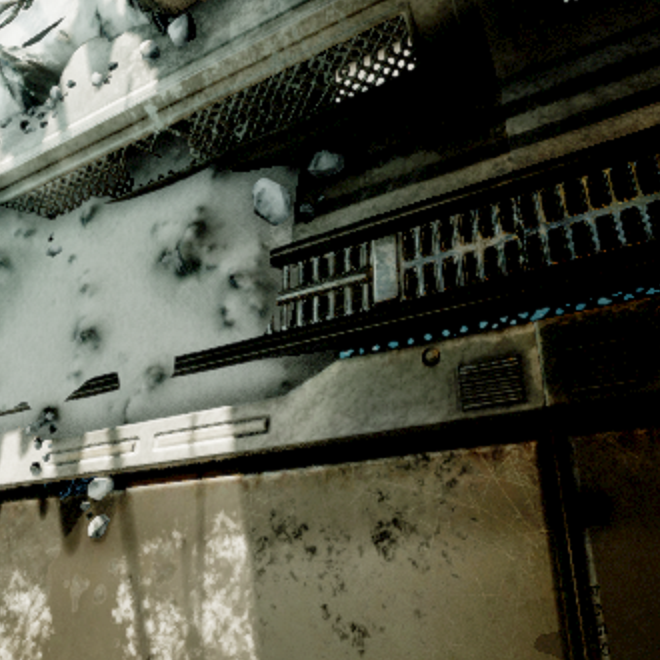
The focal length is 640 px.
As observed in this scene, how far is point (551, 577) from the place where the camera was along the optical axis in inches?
80.1

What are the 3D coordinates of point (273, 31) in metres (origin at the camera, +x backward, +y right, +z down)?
(-3.10, -0.29, -1.42)

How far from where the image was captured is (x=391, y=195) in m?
2.95

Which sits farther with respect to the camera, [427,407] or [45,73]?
[45,73]

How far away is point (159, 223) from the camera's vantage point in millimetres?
3477

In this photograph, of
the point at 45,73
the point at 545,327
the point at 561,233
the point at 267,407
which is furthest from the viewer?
the point at 45,73

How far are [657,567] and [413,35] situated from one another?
2300mm

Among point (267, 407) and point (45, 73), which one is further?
point (45, 73)

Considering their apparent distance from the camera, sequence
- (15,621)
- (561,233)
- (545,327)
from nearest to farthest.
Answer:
(545,327) → (561,233) → (15,621)

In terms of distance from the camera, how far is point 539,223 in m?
2.53

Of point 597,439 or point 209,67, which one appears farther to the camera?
point 209,67

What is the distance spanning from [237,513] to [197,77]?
2.19 meters

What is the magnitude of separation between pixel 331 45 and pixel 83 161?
5.34 ft

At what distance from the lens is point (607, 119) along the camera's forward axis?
260 centimetres

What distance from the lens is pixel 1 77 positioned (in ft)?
13.6

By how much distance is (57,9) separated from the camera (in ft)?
14.6

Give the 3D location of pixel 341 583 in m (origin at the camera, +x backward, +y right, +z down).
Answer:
(-2.32, 0.03, 0.93)

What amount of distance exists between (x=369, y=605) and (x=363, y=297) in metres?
1.23

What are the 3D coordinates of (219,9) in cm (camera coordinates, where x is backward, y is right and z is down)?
(-341, -60, -169)

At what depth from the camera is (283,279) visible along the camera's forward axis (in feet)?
9.91

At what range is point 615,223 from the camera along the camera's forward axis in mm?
2392

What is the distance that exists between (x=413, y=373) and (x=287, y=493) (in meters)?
0.70

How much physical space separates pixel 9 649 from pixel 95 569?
0.63m
